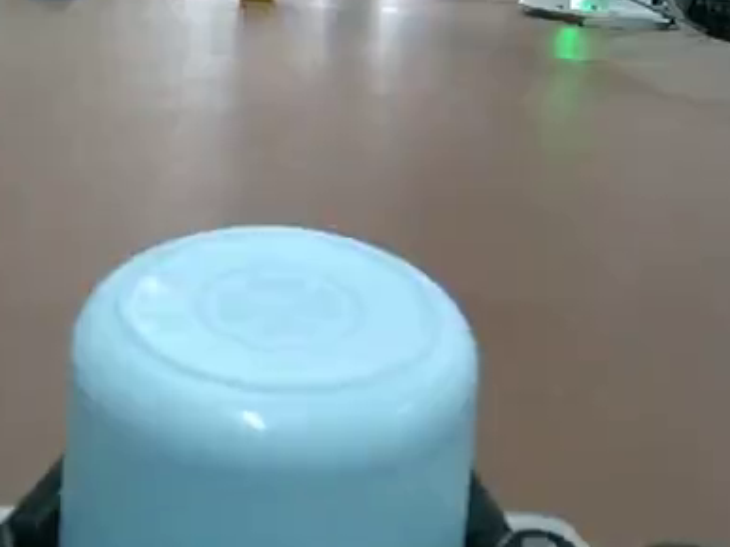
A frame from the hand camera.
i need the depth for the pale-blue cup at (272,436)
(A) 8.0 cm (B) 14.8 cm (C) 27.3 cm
A
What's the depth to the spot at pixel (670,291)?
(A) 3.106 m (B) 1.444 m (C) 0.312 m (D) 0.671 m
C
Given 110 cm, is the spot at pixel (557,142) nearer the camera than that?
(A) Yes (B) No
A
